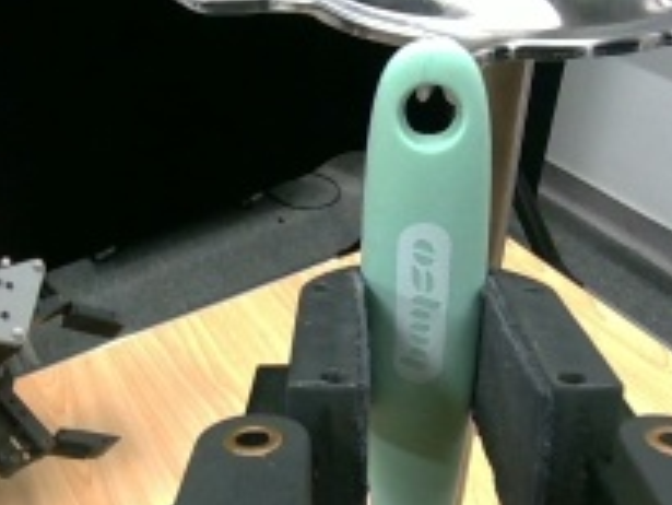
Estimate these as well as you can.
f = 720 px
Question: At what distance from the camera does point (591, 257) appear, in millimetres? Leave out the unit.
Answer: 1805

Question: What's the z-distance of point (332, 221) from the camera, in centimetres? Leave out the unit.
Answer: 192.8

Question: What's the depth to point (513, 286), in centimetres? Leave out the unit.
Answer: 9.9

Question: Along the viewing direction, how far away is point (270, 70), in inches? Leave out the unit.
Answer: 65.5

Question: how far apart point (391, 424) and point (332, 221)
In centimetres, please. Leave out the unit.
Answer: 181.4

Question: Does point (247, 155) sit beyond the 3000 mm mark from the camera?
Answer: No

